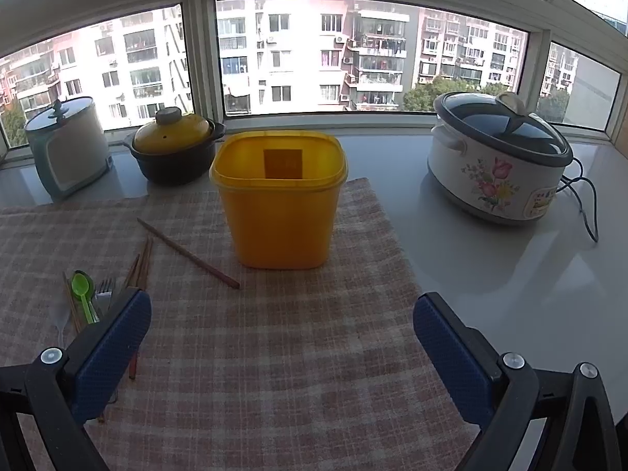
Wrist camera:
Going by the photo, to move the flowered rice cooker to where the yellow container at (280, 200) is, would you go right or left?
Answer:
Left.
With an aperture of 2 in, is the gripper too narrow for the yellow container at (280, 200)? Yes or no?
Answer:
Yes.
